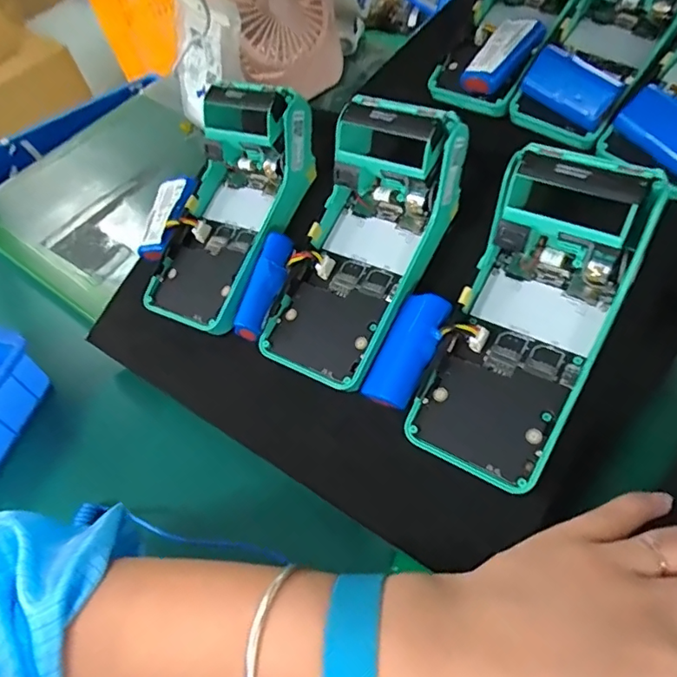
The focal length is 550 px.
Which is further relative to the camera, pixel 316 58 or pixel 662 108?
pixel 316 58

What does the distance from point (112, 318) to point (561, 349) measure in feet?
1.04

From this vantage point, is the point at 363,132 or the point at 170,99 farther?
the point at 170,99

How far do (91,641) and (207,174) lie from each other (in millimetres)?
306

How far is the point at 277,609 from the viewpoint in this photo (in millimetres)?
221

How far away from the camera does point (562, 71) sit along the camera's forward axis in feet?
1.30

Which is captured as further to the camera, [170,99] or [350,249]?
[170,99]

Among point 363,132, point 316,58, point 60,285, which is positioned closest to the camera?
point 363,132

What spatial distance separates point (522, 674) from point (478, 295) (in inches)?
7.56

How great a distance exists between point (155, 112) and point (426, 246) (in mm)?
461

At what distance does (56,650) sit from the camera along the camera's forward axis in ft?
0.66

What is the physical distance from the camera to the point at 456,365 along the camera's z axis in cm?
30.6

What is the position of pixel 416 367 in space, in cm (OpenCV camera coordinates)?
(4.3, 1.6, 30.4)

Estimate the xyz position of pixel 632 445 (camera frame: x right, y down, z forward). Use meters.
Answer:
(0.175, 0.064, 0.327)

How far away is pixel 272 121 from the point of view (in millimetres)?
354

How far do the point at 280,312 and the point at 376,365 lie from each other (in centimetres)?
7.5

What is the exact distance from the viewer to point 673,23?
406 mm

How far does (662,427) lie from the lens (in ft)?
1.09

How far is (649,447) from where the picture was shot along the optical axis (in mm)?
325

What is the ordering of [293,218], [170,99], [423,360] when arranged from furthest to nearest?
1. [170,99]
2. [293,218]
3. [423,360]

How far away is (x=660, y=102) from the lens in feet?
1.24

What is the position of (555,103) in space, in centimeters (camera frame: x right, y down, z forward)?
(16.0, -17.4, 40.5)

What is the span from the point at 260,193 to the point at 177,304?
3.98 inches
